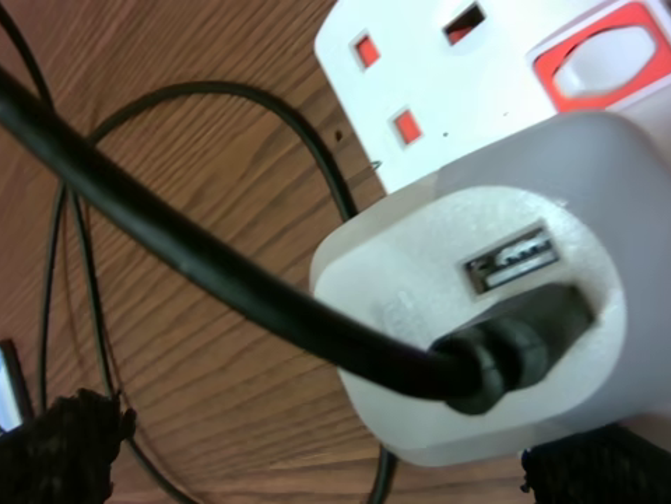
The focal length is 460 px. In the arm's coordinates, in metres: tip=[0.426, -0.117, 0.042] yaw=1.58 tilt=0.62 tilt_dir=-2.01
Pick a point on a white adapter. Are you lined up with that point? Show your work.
White adapter: at (555, 209)
Spot straight below the gripper: (430, 337)
Error right in the image ≈ 0.039 m
Error up in the image ≈ 0.046 m
Image right, in the arm's axes = (cos(yaw), sin(yaw)) = (cos(1.58), sin(1.58)) = (-0.009, 1.000)
Image up, in the arm's axes = (-sin(yaw), cos(yaw)) = (-1.000, -0.009)
Move = error right × image right + error up × image up = 0.039 × (-0.009, 1.000) + 0.046 × (-1.000, -0.009) = (-0.046, 0.039) m
New position = tip + move = (0.426, -0.117) + (-0.046, 0.039) = (0.380, -0.078) m
Distance to move = √((-0.046)² + 0.039²) = 0.060 m
Lined up (within 0.02 m)? 0.060 ≥ 0.02, so no
